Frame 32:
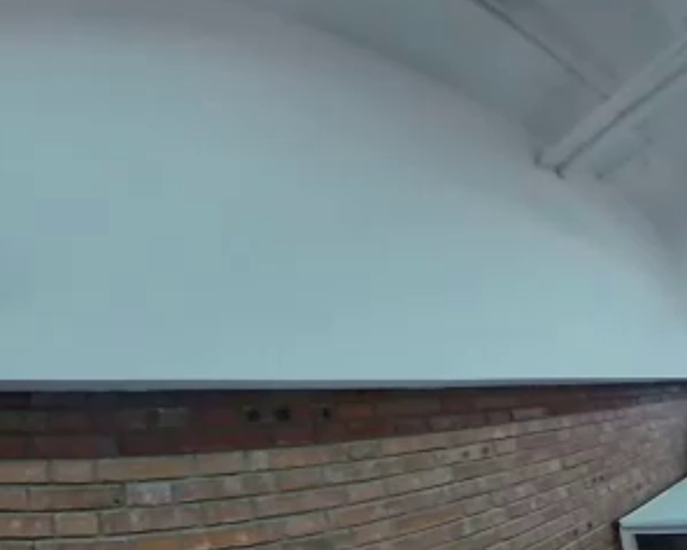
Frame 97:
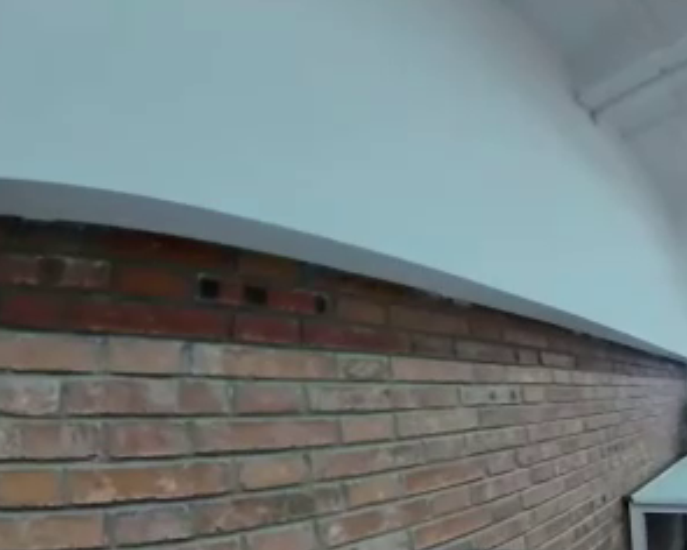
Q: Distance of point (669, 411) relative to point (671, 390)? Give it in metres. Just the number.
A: 0.22
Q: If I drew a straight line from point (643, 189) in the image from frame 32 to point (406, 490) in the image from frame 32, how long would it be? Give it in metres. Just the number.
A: 3.16
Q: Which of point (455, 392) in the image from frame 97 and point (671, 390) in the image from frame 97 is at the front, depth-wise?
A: point (455, 392) in the image from frame 97
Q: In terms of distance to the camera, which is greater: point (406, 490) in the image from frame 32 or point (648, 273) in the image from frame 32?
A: point (648, 273) in the image from frame 32
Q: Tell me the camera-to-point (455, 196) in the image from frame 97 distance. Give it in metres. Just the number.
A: 0.77
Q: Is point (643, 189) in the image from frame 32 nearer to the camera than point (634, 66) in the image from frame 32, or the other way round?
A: point (634, 66) in the image from frame 32
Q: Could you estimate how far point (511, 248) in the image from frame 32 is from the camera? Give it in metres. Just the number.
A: 1.40
